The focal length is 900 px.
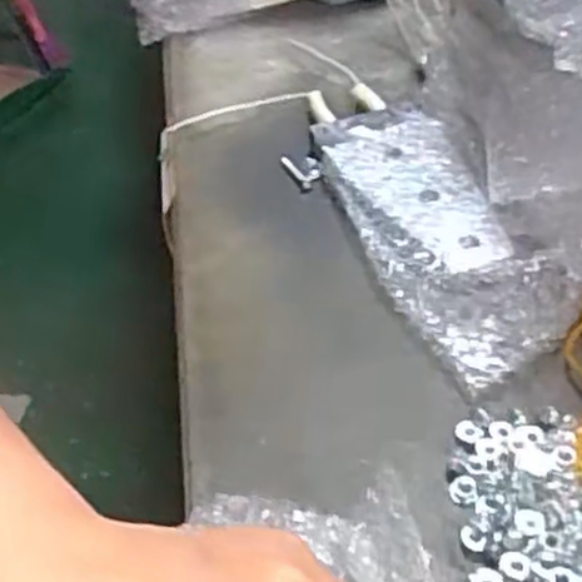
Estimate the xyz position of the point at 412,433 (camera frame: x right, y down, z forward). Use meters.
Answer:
(0.042, 0.049, 0.320)

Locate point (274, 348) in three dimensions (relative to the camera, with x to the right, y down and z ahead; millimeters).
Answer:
(-6, 22, 357)

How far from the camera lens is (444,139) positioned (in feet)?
1.394

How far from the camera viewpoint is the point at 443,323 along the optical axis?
1.139ft

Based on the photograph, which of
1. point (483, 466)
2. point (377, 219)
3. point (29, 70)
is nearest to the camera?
point (483, 466)

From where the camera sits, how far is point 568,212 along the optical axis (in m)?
0.360

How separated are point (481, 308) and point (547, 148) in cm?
7.0

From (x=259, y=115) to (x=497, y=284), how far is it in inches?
7.20

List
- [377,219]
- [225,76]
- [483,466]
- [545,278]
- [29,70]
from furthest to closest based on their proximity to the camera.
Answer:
[29,70] > [225,76] > [377,219] > [545,278] > [483,466]

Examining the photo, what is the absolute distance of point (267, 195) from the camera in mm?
428

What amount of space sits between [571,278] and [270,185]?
6.14 inches

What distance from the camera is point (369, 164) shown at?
41.6cm

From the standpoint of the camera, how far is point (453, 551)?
0.283 metres

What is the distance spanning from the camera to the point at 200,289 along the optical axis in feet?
1.252

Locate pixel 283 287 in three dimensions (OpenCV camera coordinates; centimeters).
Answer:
(-0.3, -0.2, 37.9)

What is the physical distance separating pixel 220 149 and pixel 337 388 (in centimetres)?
16.9

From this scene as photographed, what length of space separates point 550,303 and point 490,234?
1.52 inches

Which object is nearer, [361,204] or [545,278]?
[545,278]

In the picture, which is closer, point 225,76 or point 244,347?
point 244,347

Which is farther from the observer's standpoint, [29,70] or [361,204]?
[29,70]

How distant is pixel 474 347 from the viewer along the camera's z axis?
0.336m

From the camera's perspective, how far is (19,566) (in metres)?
0.201

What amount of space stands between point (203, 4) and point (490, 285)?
0.989 ft
